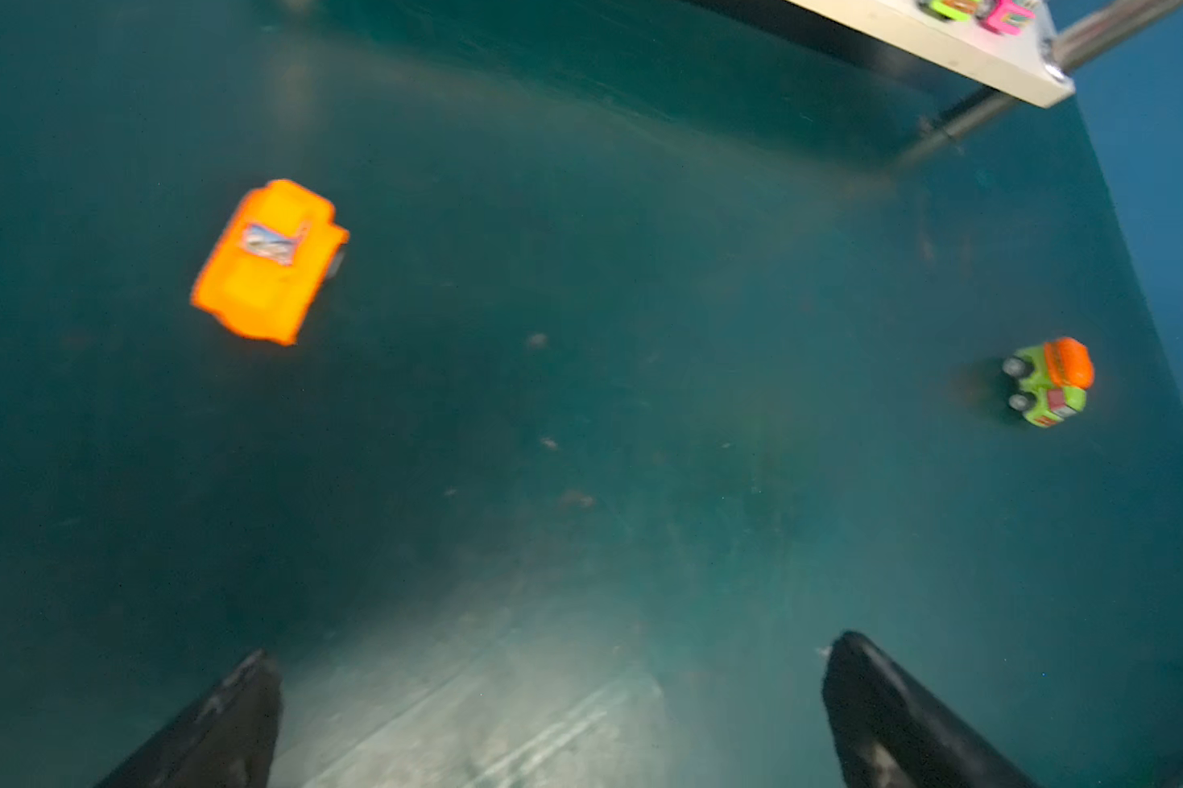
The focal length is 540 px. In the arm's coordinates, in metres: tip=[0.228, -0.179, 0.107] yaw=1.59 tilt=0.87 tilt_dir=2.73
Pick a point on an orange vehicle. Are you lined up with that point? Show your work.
Orange vehicle: at (274, 259)
Spot straight below the gripper: (415, 608)
Offset right in the image ≈ -0.054 m
Offset up in the image ≈ 0.092 m
Image right, in the arm's axes = (cos(yaw), sin(yaw)) = (cos(1.59), sin(1.59)) = (-0.019, 1.000)
Image up, in the arm's axes = (-sin(yaw), cos(yaw)) = (-1.000, -0.019)
Move = offset right * image right + offset up * image up = -0.054 * (-0.019, 1.000) + 0.092 * (-1.000, -0.019) = (-0.091, -0.056) m
Goal = tip + move = (0.228, -0.179) + (-0.091, -0.056) = (0.137, -0.235) m
Distance to move = sqrt((-0.091)^2 + (-0.056)^2) = 0.107 m
Lined up (within 0.02 m)? 0.107 >= 0.02, so no
